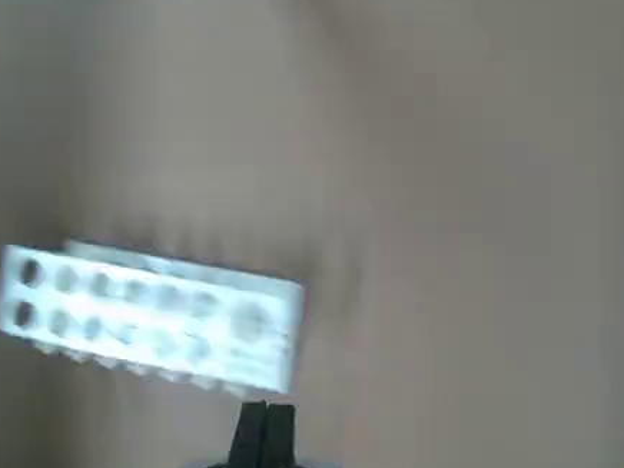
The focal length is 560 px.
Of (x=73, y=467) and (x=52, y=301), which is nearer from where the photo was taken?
(x=52, y=301)

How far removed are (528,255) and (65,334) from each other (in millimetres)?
398

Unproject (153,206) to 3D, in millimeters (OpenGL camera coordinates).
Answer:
(-144, 25, -502)

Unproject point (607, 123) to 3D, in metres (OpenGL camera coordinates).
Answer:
(0.246, 0.092, -0.463)

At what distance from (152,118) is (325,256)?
0.661 feet

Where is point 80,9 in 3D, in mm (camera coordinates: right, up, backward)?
(-214, 208, -506)

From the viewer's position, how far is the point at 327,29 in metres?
0.482

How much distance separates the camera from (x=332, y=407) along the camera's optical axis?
490mm

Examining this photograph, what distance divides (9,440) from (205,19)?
43.8cm

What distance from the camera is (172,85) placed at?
0.498 metres

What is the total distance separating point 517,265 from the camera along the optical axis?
18.63 inches

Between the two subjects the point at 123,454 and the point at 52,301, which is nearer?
the point at 52,301

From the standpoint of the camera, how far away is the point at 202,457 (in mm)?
501

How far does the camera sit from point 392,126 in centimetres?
48.0

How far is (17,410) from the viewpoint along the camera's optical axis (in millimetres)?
521

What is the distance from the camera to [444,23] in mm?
473

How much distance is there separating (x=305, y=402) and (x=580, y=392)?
0.235 m

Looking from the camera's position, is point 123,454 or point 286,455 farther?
point 123,454

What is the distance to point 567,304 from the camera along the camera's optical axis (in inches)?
18.51

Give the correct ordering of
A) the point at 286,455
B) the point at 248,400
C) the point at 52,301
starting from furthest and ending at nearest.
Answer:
the point at 248,400, the point at 52,301, the point at 286,455

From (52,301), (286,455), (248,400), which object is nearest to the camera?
(286,455)

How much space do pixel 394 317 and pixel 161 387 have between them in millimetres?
222

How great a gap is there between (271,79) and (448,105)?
15.5cm
